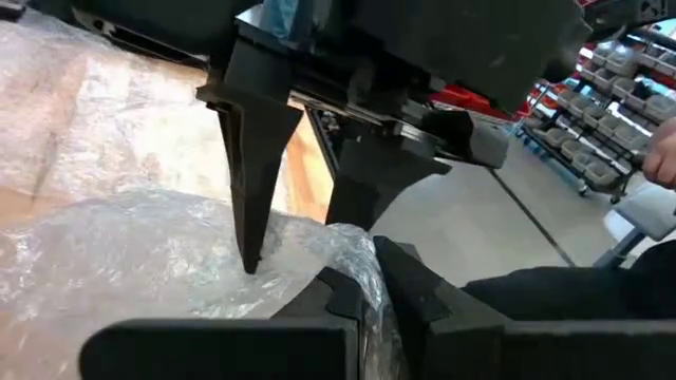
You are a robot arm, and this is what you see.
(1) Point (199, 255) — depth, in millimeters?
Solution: about 172mm
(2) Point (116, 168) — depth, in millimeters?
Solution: about 317mm
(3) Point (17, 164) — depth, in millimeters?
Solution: about 280mm
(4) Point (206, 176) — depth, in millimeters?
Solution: about 353mm
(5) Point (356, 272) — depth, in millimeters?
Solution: about 78mm
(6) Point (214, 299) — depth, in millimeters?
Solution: about 163mm
